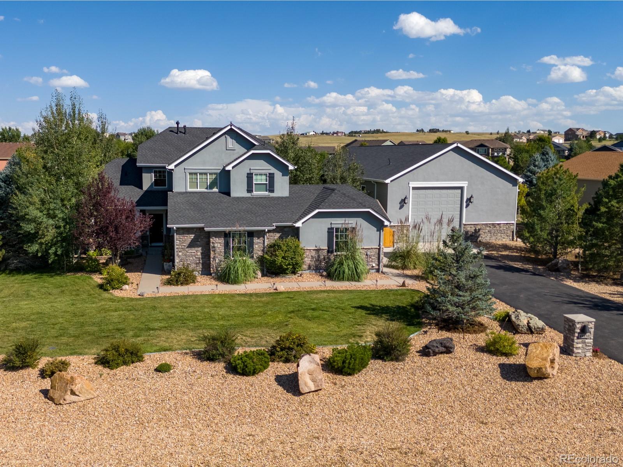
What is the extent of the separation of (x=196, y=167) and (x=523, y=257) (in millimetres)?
17777

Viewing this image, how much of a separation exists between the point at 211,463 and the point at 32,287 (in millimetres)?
15228

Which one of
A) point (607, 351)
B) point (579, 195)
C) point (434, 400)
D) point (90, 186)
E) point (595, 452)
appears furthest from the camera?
point (579, 195)

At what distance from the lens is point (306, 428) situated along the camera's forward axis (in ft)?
33.9

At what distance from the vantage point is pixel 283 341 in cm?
1330

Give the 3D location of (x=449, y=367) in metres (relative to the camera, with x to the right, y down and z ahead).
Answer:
(3.53, 3.42, 12.84)

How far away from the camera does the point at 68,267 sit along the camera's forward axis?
76.4 ft

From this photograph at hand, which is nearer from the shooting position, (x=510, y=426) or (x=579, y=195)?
(x=510, y=426)

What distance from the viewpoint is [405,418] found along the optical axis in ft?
35.2

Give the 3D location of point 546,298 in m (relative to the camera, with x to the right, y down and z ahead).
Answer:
(8.88, 2.45, 18.94)

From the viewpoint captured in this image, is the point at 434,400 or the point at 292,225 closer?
the point at 434,400

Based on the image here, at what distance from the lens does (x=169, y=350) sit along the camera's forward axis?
536 inches

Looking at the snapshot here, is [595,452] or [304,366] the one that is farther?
[304,366]

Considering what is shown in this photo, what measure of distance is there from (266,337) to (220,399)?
3.61m

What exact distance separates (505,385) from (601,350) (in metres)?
3.84

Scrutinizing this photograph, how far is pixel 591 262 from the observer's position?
21953mm

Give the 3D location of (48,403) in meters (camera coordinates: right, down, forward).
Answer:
(-5.80, 3.75, 11.06)

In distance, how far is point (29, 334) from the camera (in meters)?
15.0

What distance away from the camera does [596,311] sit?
17125 mm

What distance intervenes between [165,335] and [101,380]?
2942mm

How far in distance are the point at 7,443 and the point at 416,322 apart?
11288mm

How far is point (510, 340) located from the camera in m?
13.6

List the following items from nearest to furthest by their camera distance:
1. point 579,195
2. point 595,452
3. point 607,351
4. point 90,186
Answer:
point 595,452 < point 607,351 < point 90,186 < point 579,195
